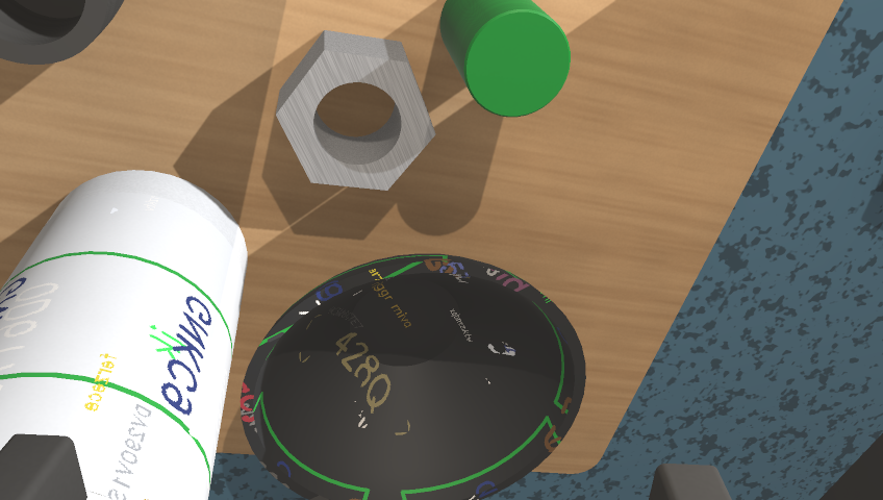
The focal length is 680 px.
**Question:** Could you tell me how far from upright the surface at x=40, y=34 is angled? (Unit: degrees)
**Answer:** 1 deg.

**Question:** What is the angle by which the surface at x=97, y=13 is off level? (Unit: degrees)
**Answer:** 0 deg.

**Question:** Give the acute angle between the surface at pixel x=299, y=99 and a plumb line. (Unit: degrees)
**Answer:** 90 deg.

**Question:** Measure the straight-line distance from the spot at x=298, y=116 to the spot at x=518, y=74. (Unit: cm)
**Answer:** 6.1 cm.

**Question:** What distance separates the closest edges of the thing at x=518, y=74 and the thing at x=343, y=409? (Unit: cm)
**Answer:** 4.3 cm.

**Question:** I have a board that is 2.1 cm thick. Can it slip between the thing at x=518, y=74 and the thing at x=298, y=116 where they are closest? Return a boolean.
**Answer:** False

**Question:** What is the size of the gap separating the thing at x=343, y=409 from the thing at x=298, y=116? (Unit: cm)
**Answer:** 1.9 cm.

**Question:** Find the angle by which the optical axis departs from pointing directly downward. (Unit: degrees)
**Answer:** 33 deg.

